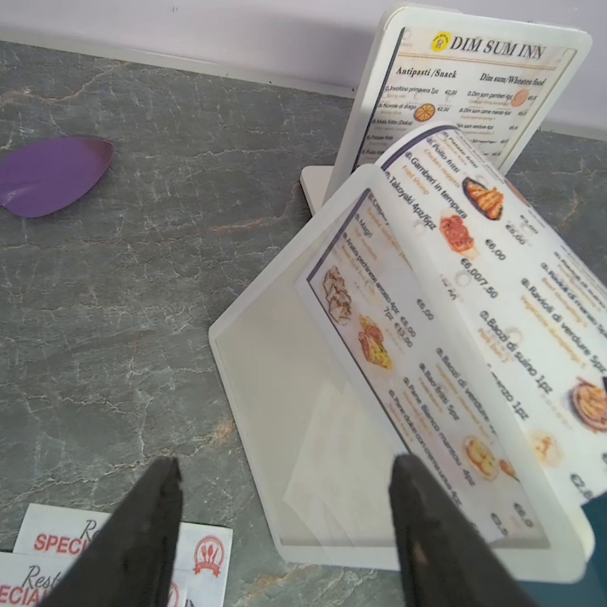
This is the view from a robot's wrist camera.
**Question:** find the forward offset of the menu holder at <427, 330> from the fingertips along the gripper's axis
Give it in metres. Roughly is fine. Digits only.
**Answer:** 0.08

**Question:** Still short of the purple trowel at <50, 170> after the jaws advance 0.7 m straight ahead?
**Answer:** Nope.

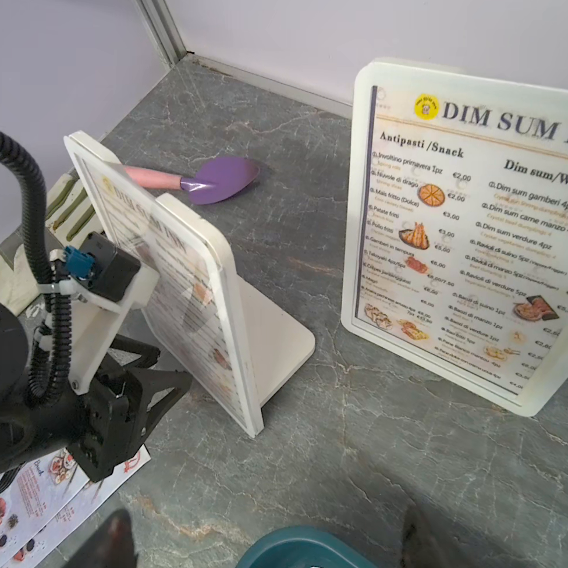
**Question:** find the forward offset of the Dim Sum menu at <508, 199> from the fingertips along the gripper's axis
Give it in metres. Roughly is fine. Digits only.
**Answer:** 0.15

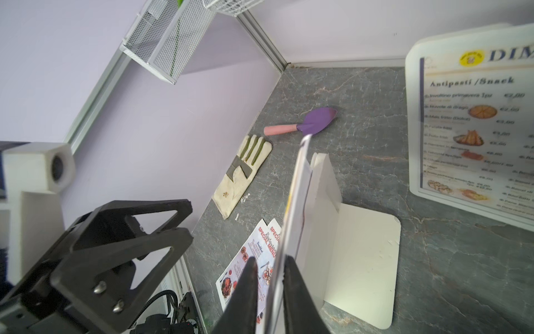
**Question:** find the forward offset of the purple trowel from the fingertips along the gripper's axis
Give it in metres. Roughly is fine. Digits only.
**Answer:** 0.40

